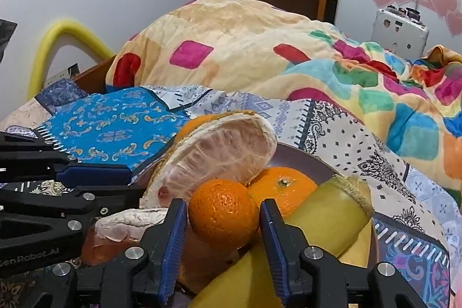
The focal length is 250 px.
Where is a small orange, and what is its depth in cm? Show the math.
Position in the image: (223, 211)
Edges: (223, 179), (223, 250)
Apparent span = 250 - 179 = 71 px
Physical span ≈ 3.3 cm
Depth = focal length * physical span / apparent span = 250 * 3.3 / 71 = 11.6 cm
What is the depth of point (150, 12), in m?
1.447
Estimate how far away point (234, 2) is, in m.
0.689
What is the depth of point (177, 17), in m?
0.640
